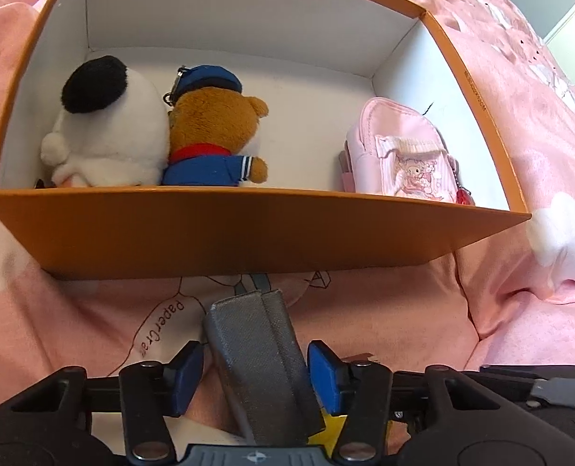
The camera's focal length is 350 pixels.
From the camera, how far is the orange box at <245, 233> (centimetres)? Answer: About 14.6 centimetres.
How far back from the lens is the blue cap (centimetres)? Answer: About 19.7 centimetres.
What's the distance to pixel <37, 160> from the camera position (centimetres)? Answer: About 13.8 centimetres.
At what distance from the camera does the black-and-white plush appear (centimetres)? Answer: About 14.2 centimetres.
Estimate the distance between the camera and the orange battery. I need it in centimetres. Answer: Not in the image.
